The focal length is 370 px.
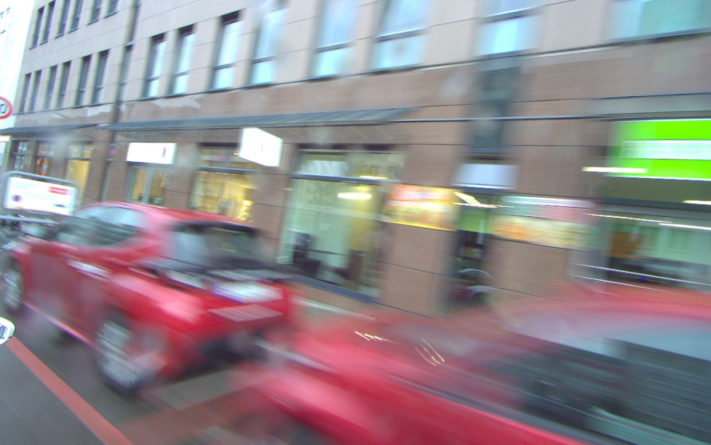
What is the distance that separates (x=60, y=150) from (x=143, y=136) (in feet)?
21.7

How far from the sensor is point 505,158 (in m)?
6.28

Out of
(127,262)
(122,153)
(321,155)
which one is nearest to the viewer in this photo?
(127,262)

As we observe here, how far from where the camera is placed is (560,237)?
190 inches

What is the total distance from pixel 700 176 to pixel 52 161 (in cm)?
2053

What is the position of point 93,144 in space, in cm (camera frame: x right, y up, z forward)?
(-949, 305, 1318)

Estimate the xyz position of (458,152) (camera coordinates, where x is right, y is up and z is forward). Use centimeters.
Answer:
(158, 120, 571)

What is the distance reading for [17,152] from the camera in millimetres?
19051

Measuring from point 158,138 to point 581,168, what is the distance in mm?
10720

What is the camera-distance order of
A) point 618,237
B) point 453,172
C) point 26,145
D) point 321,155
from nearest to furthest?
1. point 453,172
2. point 321,155
3. point 618,237
4. point 26,145

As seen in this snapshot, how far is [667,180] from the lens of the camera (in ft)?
12.5

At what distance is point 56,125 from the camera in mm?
15417

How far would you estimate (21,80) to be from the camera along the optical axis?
62.1ft

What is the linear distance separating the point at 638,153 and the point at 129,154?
13.0 meters

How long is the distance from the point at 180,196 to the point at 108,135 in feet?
17.8

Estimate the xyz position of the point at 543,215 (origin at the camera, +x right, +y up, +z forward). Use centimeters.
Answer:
(254, 23, 498)

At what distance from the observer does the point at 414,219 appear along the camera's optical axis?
597cm

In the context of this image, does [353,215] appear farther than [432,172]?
Yes

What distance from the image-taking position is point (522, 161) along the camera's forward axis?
516cm

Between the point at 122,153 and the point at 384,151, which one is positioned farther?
the point at 122,153

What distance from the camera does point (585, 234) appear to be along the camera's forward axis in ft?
15.7

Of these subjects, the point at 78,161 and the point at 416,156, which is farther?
the point at 78,161

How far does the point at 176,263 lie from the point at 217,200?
19443 mm
